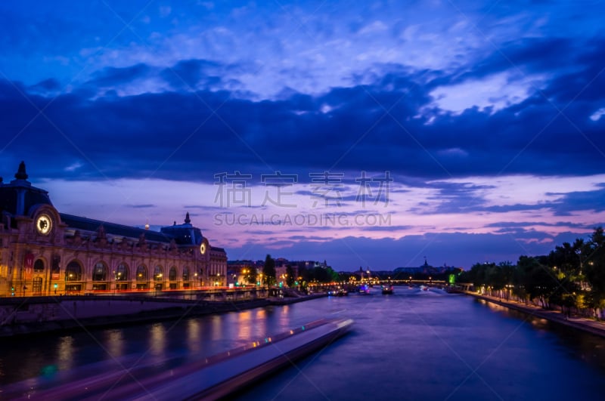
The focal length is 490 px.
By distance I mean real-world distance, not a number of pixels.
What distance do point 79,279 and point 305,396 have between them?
5885 centimetres

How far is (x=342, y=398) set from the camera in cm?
2600

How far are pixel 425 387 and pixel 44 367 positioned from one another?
24.2 m

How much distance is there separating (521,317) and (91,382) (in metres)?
63.1

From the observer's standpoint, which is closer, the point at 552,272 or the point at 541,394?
the point at 541,394

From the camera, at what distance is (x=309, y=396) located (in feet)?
86.6

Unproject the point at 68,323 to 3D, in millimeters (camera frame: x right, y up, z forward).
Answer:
(-25464, -13411, 53344)

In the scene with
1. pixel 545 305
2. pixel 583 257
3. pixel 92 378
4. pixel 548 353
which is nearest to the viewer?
pixel 92 378

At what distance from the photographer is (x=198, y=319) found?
7375cm

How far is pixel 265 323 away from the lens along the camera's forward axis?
224ft

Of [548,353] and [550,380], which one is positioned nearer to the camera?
[550,380]

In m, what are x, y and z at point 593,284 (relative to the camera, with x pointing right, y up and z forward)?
(28.02, -8.09, 47.25)

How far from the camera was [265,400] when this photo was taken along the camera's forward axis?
25750 millimetres

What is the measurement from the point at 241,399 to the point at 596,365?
24.2 meters

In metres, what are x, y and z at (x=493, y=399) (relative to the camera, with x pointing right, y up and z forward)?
(10.10, -10.52, 25.94)

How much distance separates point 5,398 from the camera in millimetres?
22953

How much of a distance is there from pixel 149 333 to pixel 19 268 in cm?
2038

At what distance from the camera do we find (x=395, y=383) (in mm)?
29375

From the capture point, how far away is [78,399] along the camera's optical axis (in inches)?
805

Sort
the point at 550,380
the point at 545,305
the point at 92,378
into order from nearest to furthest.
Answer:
1. the point at 92,378
2. the point at 550,380
3. the point at 545,305

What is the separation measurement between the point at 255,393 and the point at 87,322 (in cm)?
3624

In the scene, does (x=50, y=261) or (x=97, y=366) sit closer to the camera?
(x=97, y=366)

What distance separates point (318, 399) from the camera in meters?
25.8
